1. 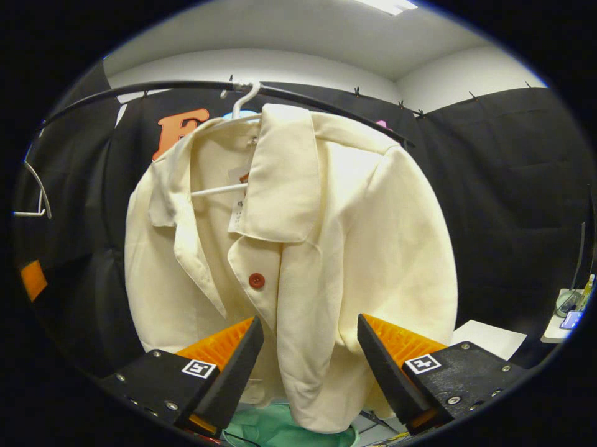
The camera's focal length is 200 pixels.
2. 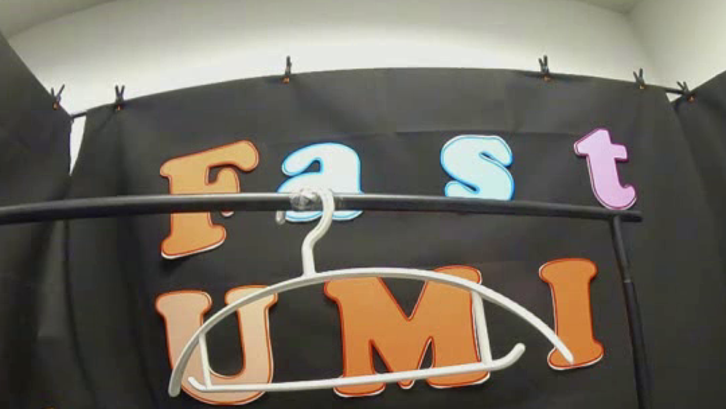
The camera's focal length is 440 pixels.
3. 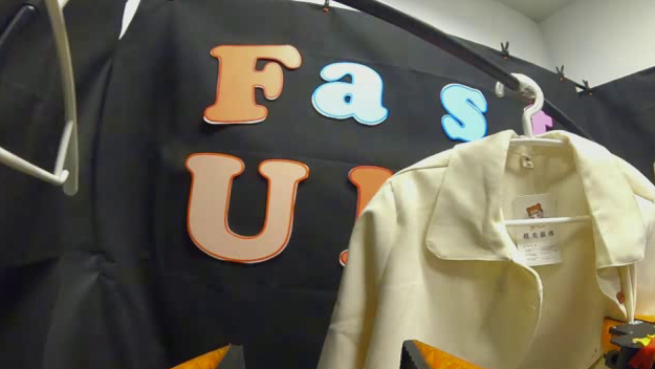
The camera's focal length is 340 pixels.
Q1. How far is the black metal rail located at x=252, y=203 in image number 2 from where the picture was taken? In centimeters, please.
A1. 38.9 cm

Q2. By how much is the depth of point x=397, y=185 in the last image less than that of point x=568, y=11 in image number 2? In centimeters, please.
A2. 208.7 cm

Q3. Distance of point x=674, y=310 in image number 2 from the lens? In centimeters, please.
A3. 95.5 cm

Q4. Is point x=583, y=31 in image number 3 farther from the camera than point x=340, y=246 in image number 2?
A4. yes

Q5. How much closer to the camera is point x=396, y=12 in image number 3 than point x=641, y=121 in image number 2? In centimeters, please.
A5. 97.7 cm

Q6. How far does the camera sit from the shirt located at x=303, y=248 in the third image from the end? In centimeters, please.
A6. 16.6 cm

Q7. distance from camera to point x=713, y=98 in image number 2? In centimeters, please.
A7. 116.0 cm

